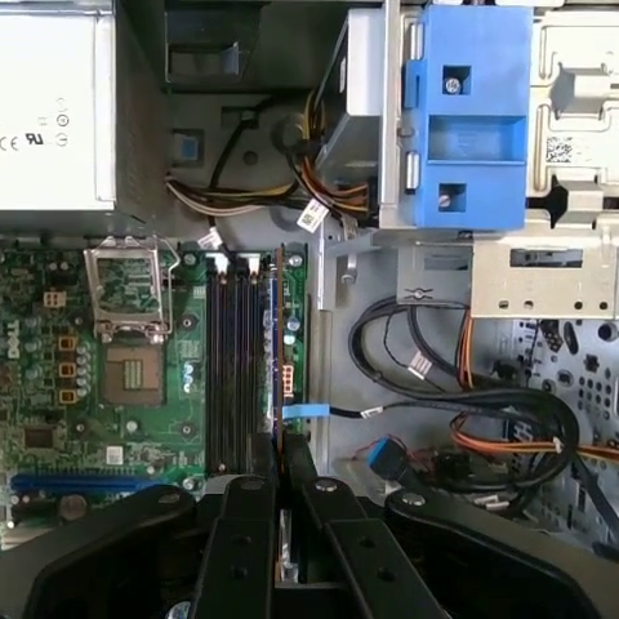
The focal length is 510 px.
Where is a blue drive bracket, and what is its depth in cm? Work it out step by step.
Pixel: (466, 99)
Endpoints: (405, 115), (527, 119)
Size in the image = sqrt((527 - 405)^2 + (119 - 115)^2) = 122 px
Physical size ≈ 4.5 cm
Depth = focal length * physical size / size in the image = 510 * 4.5 / 122 = 18.8 cm
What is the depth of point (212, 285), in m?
0.341
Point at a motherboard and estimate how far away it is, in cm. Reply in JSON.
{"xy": [139, 360], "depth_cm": 35.0}
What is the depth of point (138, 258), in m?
0.326
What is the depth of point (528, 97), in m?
0.188
